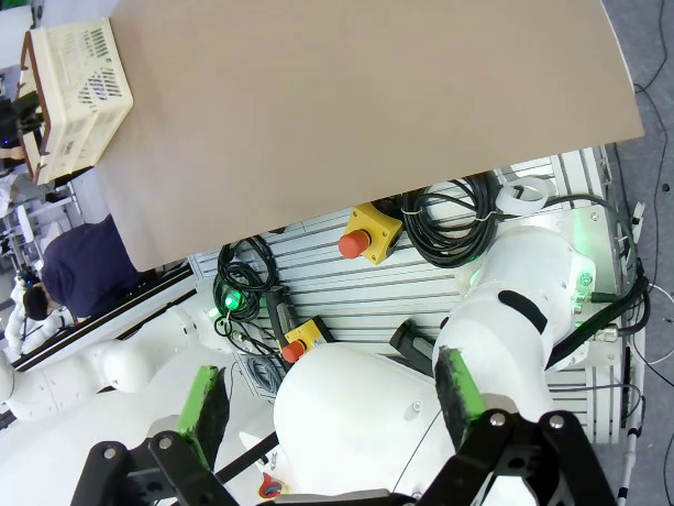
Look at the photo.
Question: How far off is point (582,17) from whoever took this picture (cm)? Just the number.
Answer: 26.0

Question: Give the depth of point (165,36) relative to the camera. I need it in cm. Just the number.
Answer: 60.4

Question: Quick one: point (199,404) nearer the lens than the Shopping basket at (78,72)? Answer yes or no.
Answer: yes

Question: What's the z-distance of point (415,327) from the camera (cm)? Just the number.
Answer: 69.8

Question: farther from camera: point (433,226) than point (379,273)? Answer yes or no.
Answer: no

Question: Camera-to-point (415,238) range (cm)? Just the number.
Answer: 58.0

